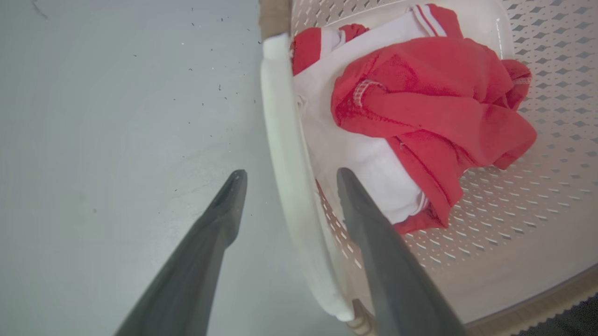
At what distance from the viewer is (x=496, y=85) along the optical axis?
0.187 metres

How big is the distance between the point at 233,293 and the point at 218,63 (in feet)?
0.851

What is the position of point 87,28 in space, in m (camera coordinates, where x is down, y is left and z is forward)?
(-0.123, 0.195, 0.201)

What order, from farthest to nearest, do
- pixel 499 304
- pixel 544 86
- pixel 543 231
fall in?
1. pixel 544 86
2. pixel 543 231
3. pixel 499 304

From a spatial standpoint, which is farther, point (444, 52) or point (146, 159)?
point (146, 159)

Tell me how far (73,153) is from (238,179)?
233mm

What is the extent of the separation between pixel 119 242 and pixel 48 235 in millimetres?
79

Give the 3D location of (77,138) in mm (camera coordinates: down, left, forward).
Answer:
(-22, 219, 219)

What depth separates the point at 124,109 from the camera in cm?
22.0

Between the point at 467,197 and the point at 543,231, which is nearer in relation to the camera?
the point at 543,231

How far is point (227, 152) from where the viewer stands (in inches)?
9.39

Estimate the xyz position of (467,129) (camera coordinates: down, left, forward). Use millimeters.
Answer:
(-23, -120, 160)

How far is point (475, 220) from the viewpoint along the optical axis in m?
0.208

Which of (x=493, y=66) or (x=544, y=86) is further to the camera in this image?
(x=544, y=86)

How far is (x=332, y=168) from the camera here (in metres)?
0.187

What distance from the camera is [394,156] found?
0.579 ft

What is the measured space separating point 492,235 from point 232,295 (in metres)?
0.276

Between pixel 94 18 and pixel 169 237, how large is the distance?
0.224 metres

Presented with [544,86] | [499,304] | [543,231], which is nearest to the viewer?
[499,304]

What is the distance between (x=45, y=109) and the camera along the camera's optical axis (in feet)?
0.695

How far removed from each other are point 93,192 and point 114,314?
0.155m

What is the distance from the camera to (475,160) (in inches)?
6.92

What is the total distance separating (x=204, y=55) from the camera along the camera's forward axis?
21.6cm
